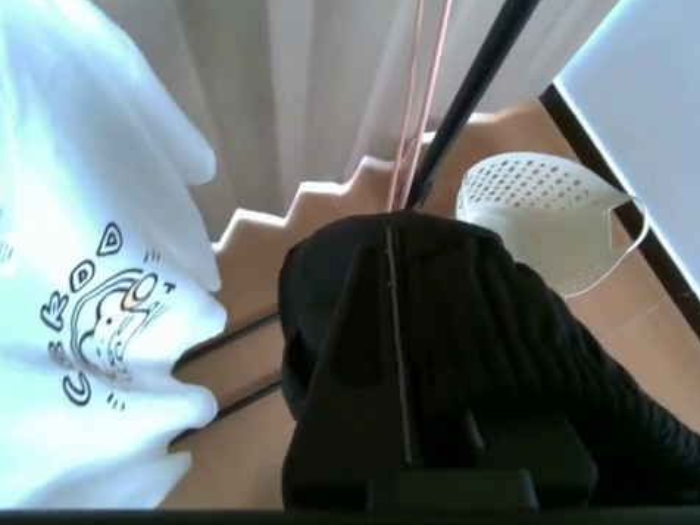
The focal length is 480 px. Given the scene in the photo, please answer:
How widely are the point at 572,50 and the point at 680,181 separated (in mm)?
500

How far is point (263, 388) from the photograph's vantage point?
1262 millimetres

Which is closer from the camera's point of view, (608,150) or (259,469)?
(259,469)

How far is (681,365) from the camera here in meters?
1.428

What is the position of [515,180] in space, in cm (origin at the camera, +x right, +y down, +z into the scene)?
(46.3, -23.1, 132.1)

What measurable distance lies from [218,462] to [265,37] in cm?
97.2

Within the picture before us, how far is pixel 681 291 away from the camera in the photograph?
1458 mm

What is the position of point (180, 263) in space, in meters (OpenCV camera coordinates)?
(-0.219, 0.002, 0.631)

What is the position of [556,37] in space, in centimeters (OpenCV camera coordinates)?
(56.4, -61.5, 127.8)

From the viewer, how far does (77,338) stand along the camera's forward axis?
0.465m

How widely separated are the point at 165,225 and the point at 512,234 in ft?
3.778

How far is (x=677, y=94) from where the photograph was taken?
4.039 feet

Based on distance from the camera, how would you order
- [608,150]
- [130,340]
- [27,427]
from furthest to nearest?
[608,150]
[130,340]
[27,427]

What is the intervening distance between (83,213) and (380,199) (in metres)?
1.130

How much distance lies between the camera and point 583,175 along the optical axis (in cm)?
122.4

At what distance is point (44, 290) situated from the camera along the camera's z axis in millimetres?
383

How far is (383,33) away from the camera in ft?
2.963

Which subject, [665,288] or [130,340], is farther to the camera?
[665,288]

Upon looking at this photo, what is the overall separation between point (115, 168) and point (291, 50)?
492mm

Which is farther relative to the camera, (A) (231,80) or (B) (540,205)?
(B) (540,205)

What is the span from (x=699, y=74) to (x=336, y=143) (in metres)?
0.935

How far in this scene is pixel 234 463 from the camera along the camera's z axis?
1199 millimetres

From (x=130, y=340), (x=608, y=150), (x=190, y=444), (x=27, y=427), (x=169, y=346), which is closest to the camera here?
(x=27, y=427)
